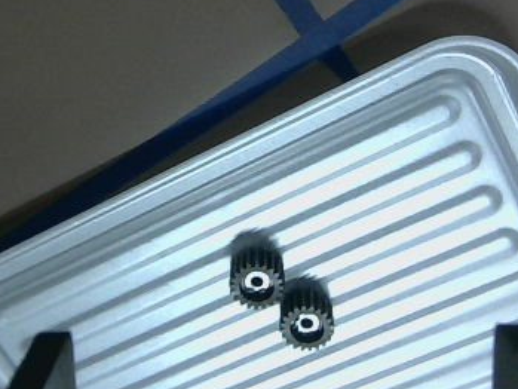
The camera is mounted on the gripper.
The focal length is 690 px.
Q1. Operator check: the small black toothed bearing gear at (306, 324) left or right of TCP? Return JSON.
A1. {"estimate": "right"}

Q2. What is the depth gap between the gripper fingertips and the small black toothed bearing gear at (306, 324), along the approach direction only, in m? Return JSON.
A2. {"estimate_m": 0.112}

